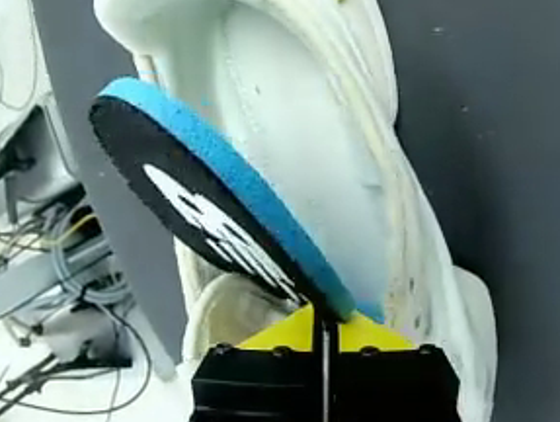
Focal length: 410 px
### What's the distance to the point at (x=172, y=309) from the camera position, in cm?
28.1

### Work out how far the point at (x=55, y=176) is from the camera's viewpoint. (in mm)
883

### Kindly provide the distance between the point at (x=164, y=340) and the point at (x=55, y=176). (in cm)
75.9

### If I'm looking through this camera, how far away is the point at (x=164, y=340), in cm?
29.6

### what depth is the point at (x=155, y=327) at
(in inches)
11.6

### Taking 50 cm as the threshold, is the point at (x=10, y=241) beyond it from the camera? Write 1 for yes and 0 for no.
1

